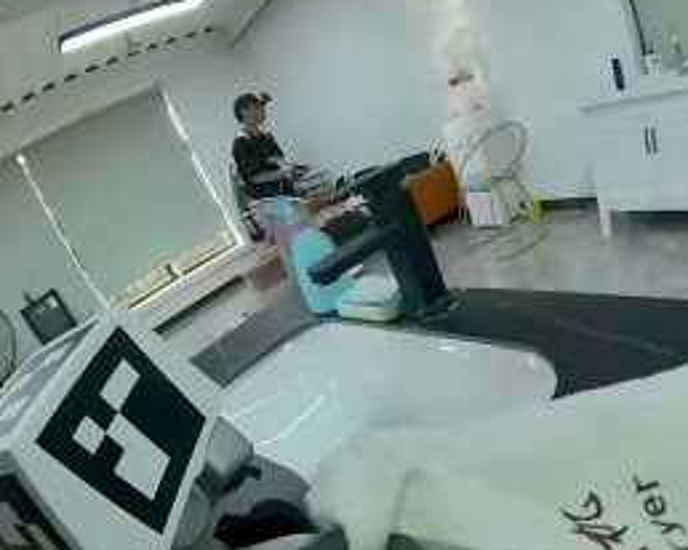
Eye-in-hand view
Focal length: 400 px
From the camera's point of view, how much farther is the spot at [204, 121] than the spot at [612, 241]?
2.67 m.

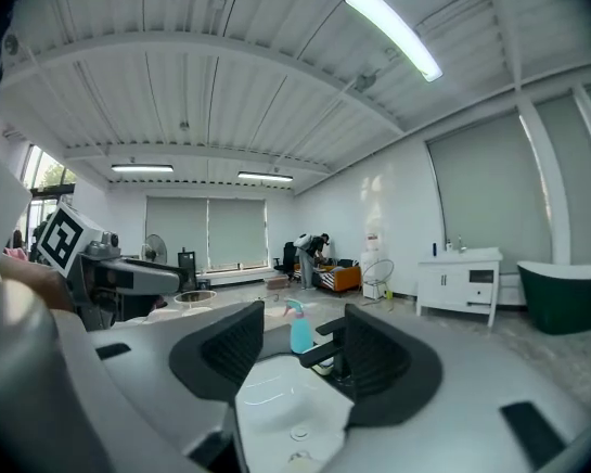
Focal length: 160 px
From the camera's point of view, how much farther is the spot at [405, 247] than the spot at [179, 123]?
0.65 m.

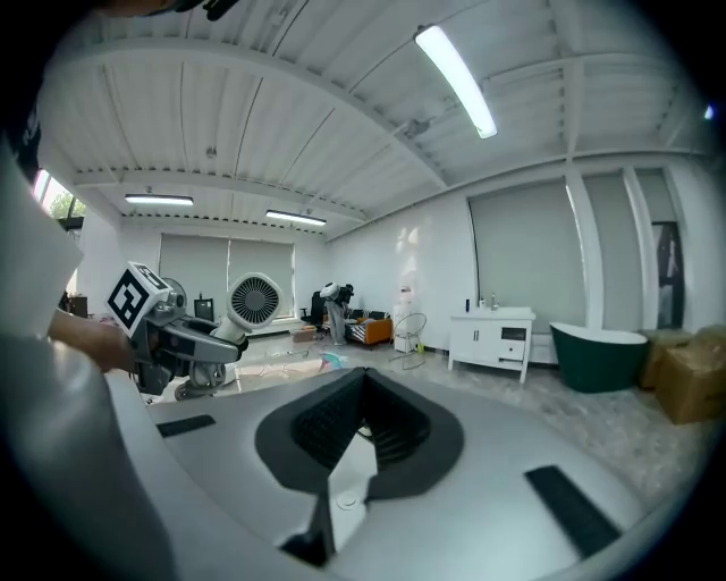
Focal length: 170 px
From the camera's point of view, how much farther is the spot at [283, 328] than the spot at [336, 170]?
2.04 m.

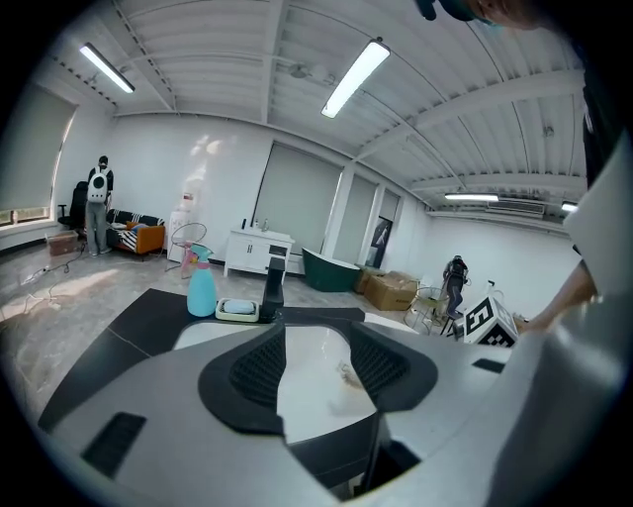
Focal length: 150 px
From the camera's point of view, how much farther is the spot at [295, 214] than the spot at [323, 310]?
2.34 m.

